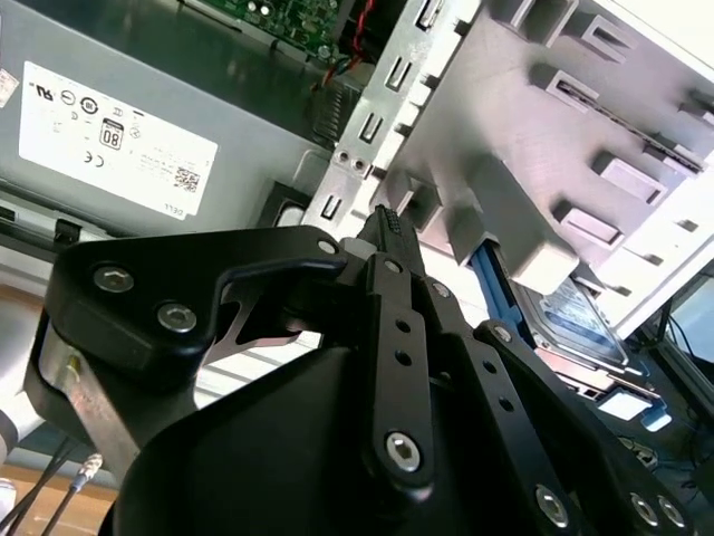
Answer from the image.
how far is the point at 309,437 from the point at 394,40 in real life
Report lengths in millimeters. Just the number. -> 134
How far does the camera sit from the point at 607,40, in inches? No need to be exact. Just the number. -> 11
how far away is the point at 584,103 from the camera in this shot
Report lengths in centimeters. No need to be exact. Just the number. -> 30
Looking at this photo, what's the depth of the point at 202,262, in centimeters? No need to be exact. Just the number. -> 9
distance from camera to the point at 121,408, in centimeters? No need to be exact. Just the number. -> 7
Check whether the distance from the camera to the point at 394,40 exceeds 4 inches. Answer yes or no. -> yes
